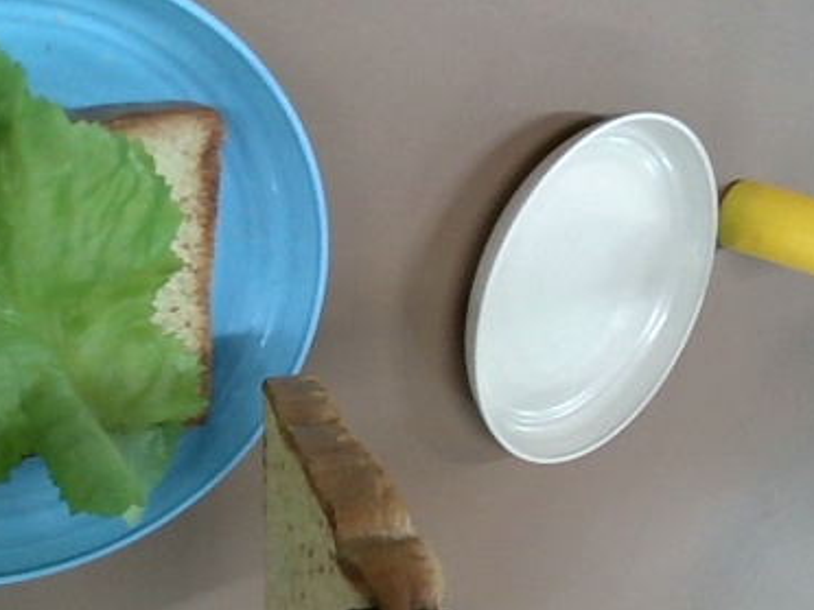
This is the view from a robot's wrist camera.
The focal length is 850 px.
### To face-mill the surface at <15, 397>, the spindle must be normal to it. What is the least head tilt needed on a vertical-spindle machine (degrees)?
approx. 35°

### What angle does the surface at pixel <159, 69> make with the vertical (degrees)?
approx. 73°

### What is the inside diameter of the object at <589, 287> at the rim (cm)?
approx. 18.7 centimetres

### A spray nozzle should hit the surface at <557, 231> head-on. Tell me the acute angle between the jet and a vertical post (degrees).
approx. 2°

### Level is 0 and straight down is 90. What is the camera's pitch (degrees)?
approx. 44°

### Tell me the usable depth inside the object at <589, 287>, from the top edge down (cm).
approx. 2.1 centimetres

